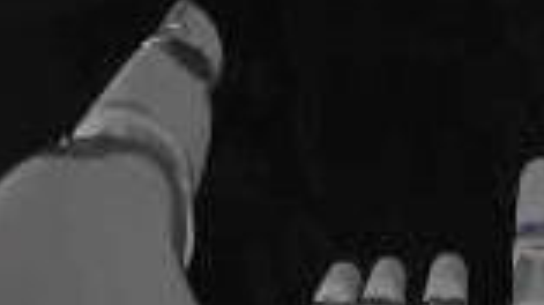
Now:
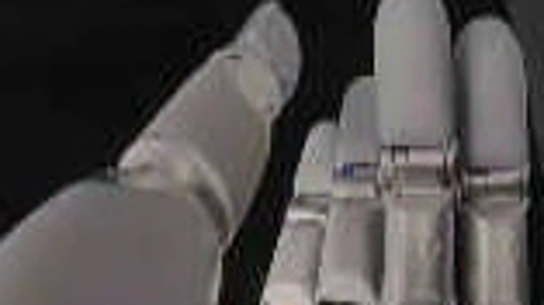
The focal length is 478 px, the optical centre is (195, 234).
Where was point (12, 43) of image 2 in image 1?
[37, 18]
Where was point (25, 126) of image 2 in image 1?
[64, 105]
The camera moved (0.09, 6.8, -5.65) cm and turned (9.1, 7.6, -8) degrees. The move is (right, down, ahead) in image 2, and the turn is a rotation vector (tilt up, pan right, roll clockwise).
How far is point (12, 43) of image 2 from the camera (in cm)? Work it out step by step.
In image 1: (37, 18)
Lens distortion: too large to triangulate
Estimated depth ≈ 88.0 cm
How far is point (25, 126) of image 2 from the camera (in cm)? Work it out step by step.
In image 1: (64, 105)
Lens distortion: too large to triangulate
Estimated depth ≈ 82.8 cm
